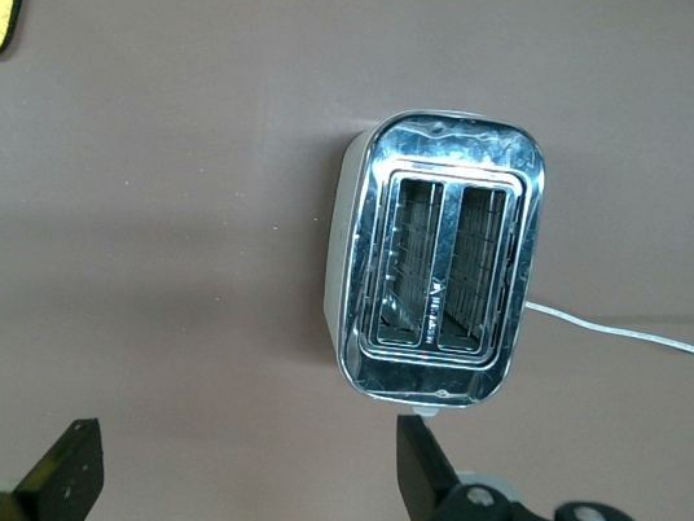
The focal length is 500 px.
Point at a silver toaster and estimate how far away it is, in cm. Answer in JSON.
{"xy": [439, 201], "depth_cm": 41.1}
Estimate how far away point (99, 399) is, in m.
0.618
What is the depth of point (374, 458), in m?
0.625
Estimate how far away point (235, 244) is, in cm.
59.2
